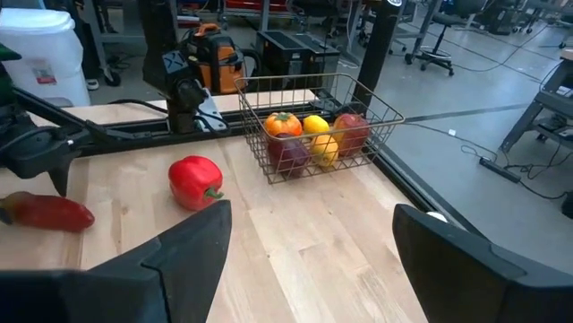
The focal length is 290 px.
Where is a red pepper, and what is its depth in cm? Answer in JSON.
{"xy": [195, 176], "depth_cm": 43.6}
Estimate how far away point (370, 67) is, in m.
2.004
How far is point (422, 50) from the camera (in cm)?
405.1
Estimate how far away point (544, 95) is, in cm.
219.4
